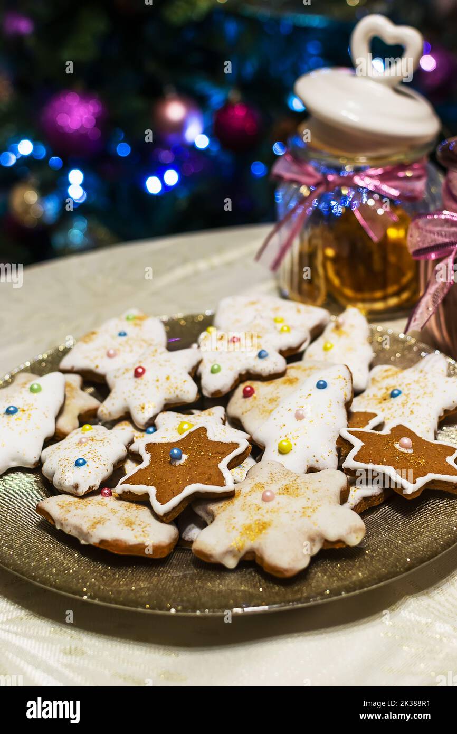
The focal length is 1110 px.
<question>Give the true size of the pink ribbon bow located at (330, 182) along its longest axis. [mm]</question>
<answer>122 millimetres</answer>
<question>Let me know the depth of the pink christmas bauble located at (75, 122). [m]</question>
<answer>0.982 metres</answer>
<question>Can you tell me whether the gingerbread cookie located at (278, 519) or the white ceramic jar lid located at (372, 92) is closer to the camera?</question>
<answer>the gingerbread cookie</answer>
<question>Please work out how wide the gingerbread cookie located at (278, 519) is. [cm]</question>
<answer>7.7 centimetres</answer>
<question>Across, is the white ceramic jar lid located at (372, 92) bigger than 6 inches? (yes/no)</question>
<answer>no</answer>
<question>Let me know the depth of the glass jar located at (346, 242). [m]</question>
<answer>0.741 metres</answer>
